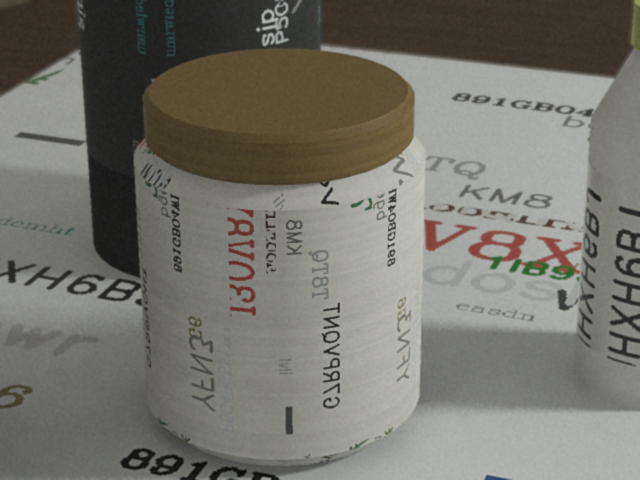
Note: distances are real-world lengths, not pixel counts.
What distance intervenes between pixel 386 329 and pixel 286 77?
0.08m

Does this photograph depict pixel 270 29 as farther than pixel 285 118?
Yes

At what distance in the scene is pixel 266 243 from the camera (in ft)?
1.46

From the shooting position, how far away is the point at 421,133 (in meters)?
0.73

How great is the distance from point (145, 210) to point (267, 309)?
0.05 m

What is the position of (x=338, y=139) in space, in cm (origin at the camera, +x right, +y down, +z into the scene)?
(0.5, -2.7, 44.0)

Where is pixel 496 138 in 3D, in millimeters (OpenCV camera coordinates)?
(79, -45, 726)

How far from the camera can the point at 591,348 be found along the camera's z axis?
51.5 cm

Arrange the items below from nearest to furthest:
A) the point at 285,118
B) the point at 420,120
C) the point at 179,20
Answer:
the point at 285,118
the point at 179,20
the point at 420,120

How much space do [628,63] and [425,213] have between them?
17.6 cm

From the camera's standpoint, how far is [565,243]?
0.62m

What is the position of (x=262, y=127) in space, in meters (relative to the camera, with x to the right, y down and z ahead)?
(-0.016, -0.030, 0.442)

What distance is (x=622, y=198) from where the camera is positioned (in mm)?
487

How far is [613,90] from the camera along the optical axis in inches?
19.31

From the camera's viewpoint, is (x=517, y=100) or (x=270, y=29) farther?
(x=517, y=100)

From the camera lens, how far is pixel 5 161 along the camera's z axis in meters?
0.70

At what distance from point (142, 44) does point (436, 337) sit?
0.14m

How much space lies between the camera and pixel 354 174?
1.470 feet

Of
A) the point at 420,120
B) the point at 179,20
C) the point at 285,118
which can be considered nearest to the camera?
the point at 285,118

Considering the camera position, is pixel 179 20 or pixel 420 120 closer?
pixel 179 20

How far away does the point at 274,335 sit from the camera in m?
0.46

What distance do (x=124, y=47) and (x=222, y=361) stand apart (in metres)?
0.15

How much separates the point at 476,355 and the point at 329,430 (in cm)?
8.8
